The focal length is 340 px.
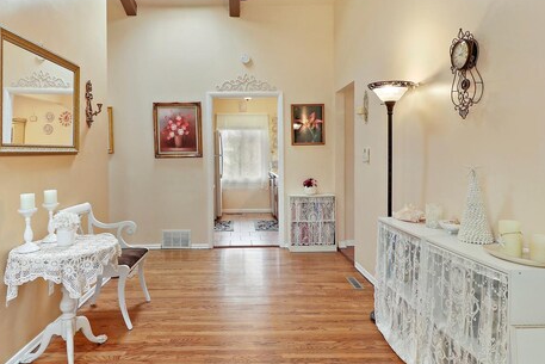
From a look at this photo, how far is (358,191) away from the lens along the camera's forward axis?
4.07 meters

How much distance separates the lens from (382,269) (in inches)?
106

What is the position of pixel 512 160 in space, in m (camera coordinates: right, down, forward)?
(1.20, -0.12, 1.80)

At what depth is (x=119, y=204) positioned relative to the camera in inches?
187

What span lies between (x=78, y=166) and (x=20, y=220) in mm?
869

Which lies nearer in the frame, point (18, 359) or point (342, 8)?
point (18, 359)

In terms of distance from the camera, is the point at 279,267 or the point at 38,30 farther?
the point at 279,267

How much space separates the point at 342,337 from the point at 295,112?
3.13 m

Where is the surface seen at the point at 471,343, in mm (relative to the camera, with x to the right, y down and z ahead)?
(945, 764, 1754)

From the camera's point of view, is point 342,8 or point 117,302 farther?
point 342,8

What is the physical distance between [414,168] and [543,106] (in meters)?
1.25

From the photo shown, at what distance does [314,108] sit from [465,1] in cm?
287

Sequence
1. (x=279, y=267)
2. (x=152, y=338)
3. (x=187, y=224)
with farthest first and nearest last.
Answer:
(x=187, y=224) > (x=279, y=267) > (x=152, y=338)

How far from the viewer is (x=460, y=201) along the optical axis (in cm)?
224

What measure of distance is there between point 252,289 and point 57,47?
2.80 m

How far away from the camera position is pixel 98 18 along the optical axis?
327cm

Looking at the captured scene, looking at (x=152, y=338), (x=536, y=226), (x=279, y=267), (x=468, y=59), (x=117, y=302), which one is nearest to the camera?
(x=536, y=226)

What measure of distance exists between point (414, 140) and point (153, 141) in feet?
11.3

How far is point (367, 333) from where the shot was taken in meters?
2.68

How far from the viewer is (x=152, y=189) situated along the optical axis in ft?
15.7

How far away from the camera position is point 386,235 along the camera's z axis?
104 inches

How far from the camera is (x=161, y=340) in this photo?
2509mm

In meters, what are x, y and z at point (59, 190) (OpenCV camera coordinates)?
(-1.74, 0.07, 2.63)
